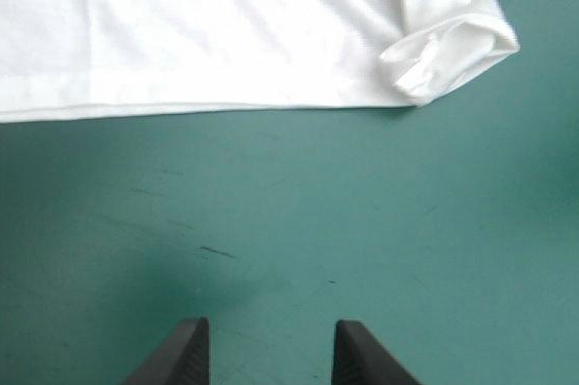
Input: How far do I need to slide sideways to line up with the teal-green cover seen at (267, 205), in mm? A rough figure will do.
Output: left: 1 mm
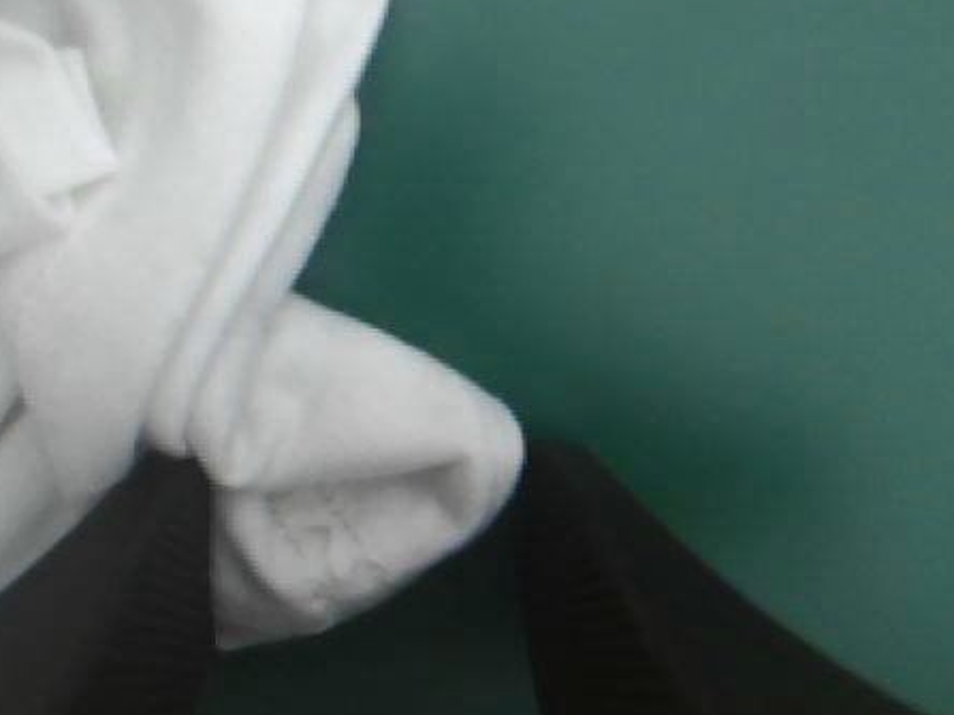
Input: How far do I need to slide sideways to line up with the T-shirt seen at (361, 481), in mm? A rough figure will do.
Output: left: 1 mm
